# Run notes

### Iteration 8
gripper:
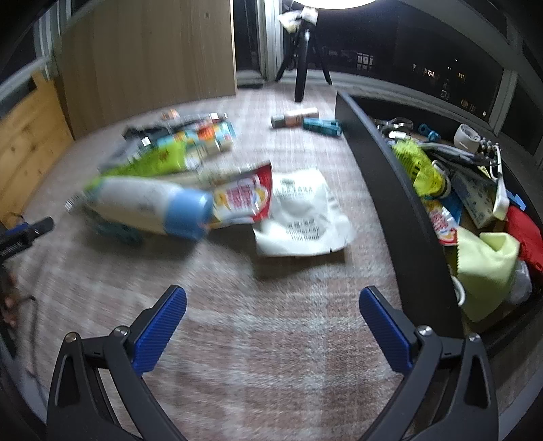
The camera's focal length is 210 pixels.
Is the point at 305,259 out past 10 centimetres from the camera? Yes.

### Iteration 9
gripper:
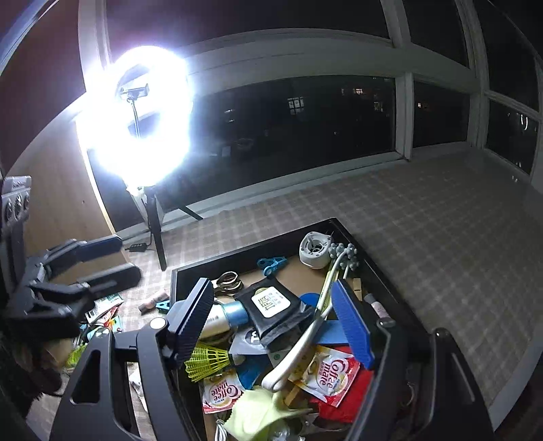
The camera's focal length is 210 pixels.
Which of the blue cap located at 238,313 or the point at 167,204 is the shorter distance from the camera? The blue cap located at 238,313.
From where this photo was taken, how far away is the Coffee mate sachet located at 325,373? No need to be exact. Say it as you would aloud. Seventeen centimetres.
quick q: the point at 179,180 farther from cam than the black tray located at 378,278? Yes.

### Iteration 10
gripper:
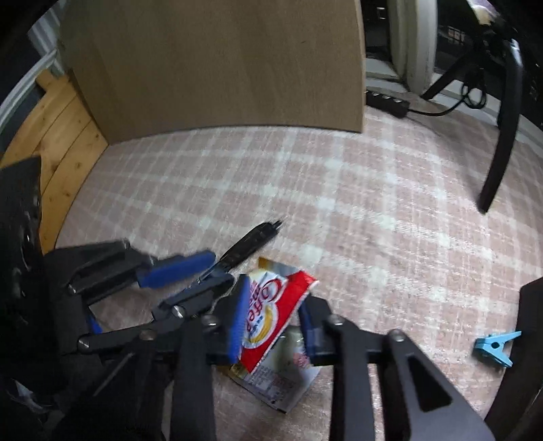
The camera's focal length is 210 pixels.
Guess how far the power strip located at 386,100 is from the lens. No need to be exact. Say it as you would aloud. Nineteen centimetres.
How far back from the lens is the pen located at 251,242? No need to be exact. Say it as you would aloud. Sixteen centimetres.

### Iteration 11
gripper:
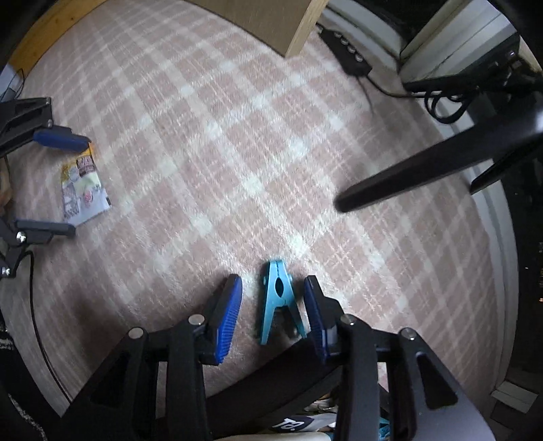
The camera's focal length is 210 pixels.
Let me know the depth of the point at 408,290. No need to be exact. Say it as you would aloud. Fourteen centimetres.
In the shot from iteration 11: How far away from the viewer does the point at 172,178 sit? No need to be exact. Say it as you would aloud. Thirteen centimetres.
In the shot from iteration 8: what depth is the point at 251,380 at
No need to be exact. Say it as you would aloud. Eleven centimetres.
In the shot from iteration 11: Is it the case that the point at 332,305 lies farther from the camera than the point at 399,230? No.
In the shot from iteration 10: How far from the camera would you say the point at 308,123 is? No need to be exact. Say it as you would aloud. Twenty centimetres.
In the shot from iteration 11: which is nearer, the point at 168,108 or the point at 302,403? The point at 302,403.
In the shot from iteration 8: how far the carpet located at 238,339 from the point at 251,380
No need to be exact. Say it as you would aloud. Three centimetres.
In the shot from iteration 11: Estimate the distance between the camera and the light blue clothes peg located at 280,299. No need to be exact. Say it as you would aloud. Twelve centimetres.
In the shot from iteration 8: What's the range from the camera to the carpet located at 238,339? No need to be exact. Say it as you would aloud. Thirteen centimetres.
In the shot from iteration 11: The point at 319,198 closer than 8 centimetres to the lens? No.
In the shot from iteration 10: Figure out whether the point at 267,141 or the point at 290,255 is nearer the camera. The point at 290,255.
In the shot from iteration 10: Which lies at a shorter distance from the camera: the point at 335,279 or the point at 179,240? The point at 335,279.
